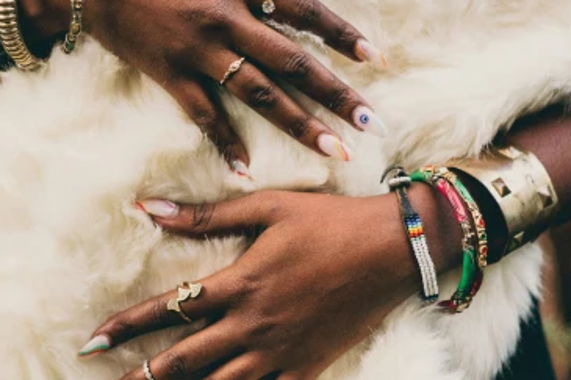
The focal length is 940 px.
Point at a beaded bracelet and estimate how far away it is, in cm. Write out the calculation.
Position in the image: (466, 229)
Edges: (445, 168), (470, 305)
Apparent size = √((470 - 445)² + (305 - 168)²) = 139 px
Actual size ≈ 6.4 cm
Distance = focal length × actual size / apparent size = 940 × 6.4 / 139 = 43.3 cm
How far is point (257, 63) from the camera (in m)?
0.406
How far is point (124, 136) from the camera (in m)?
0.402
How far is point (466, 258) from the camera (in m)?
0.428
